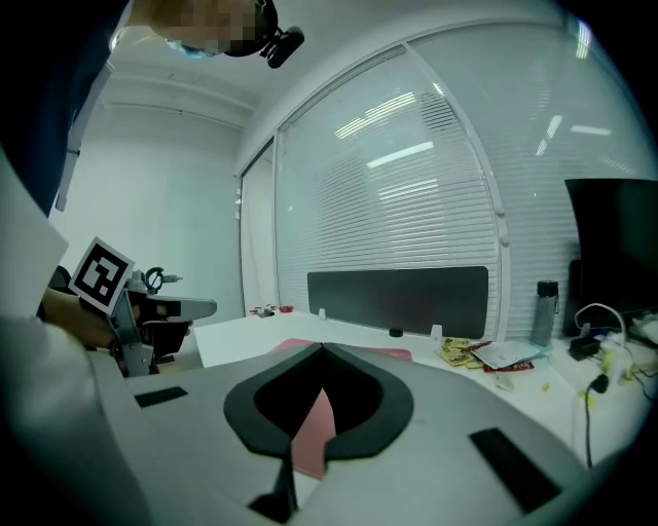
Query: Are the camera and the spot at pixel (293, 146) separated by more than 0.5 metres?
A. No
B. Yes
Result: B
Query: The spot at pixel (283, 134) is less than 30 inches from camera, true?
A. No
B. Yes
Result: A
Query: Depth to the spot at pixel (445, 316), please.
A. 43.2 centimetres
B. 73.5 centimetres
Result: A
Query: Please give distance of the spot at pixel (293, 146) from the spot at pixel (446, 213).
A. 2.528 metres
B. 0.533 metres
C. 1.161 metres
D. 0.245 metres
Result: C
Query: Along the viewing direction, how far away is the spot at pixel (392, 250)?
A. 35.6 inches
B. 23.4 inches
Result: B
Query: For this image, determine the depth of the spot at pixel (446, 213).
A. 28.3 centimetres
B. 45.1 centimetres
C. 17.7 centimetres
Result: B
